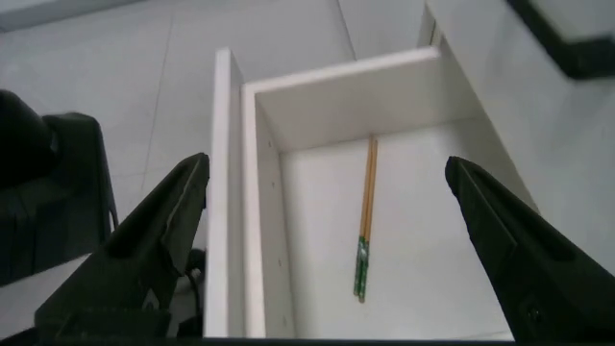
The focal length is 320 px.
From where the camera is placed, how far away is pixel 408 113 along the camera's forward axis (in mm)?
445

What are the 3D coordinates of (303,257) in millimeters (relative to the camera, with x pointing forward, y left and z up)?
(412, 2, -113)

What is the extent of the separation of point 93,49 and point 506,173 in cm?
176.7

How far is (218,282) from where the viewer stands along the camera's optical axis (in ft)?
0.770

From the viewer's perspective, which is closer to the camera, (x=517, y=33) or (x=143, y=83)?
(x=517, y=33)

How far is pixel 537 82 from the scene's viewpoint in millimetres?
214

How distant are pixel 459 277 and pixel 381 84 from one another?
0.254 meters

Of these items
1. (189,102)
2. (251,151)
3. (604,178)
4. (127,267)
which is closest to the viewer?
(127,267)

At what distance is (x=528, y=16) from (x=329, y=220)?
12.19 inches

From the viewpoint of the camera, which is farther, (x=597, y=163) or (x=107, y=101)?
(x=107, y=101)

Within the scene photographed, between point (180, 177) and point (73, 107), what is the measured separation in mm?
1552

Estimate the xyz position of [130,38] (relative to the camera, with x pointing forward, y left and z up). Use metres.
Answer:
(1.461, 0.814, 0.617)

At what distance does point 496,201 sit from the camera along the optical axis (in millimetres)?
99

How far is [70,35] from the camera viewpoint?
1614mm

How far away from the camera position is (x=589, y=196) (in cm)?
18.7

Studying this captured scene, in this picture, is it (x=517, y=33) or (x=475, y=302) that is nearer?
(x=517, y=33)

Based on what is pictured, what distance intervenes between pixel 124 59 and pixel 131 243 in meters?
1.593

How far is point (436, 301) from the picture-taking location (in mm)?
361

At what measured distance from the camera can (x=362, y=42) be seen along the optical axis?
785 mm

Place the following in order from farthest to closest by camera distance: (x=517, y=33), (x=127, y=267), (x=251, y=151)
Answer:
1. (x=251, y=151)
2. (x=517, y=33)
3. (x=127, y=267)

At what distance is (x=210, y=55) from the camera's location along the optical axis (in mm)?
1272

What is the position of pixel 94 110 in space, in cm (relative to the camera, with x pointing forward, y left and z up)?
(126.4, 84.8, 24.6)

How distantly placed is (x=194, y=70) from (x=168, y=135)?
12.11 inches
